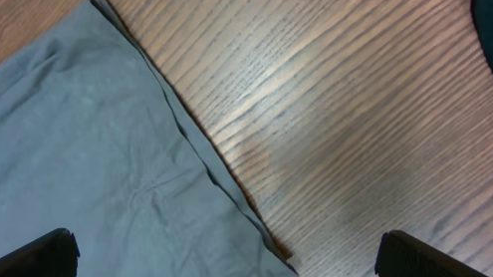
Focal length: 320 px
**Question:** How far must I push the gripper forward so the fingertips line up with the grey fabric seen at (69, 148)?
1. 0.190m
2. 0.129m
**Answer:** 1

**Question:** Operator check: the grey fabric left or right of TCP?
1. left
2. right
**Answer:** 1

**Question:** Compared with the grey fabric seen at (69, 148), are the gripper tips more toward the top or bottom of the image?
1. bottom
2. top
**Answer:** 1

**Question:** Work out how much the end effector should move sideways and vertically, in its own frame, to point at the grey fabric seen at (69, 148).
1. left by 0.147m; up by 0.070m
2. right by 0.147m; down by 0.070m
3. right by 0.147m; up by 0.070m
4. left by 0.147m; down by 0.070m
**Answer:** 4

